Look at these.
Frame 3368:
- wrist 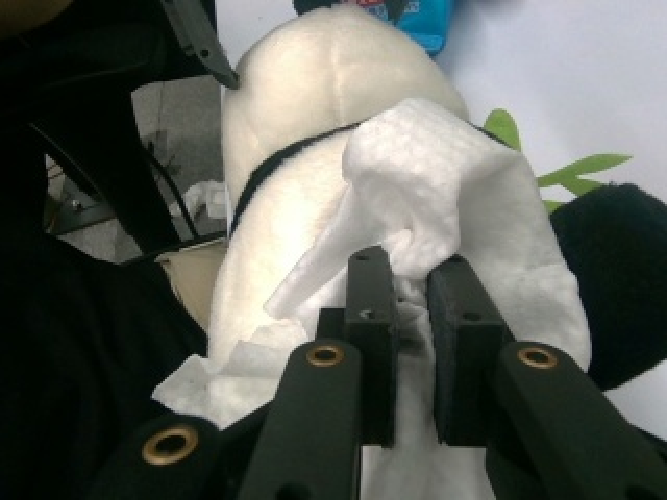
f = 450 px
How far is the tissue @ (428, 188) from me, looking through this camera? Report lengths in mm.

around 90 mm

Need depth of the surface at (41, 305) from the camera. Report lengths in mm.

around 353 mm

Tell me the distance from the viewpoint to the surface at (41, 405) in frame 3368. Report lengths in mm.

around 312 mm

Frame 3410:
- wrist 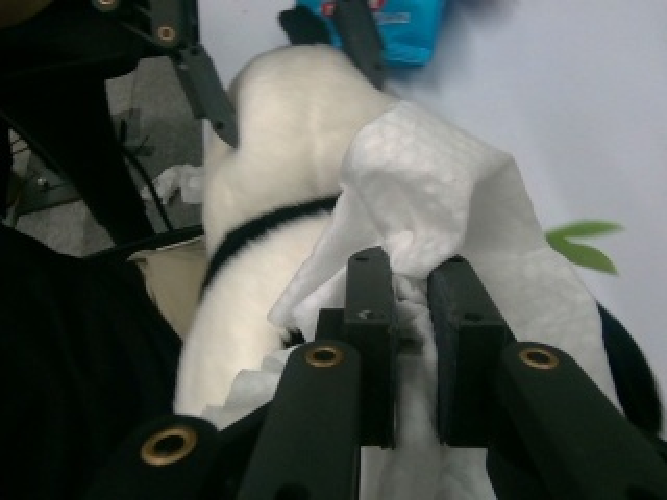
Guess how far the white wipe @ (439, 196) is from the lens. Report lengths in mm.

around 94 mm

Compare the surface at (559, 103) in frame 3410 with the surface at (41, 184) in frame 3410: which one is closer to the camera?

the surface at (559, 103) in frame 3410

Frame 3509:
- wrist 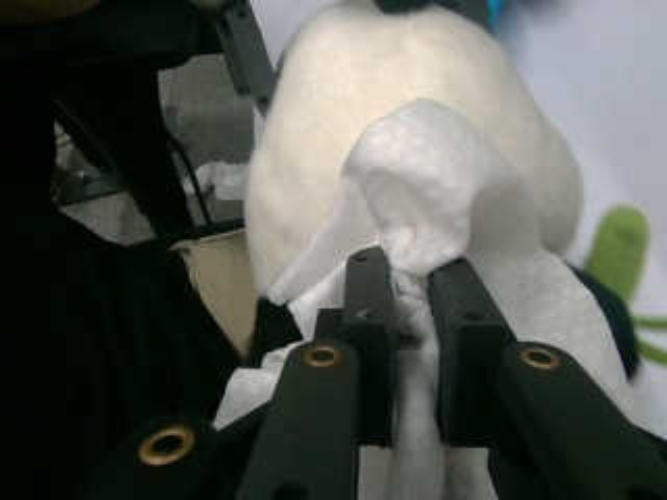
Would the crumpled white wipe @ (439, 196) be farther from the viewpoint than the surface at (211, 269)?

no

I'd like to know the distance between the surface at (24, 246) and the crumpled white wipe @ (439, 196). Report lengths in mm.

around 354 mm

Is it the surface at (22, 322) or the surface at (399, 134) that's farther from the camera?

the surface at (22, 322)

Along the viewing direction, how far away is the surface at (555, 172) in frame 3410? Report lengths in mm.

around 291 mm

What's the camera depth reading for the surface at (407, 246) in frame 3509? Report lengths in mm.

around 104 mm

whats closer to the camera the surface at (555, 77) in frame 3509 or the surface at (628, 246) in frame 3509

the surface at (628, 246) in frame 3509

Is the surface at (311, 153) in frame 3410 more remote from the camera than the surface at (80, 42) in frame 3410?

no

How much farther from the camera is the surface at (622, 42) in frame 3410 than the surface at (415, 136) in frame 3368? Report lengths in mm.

249 mm

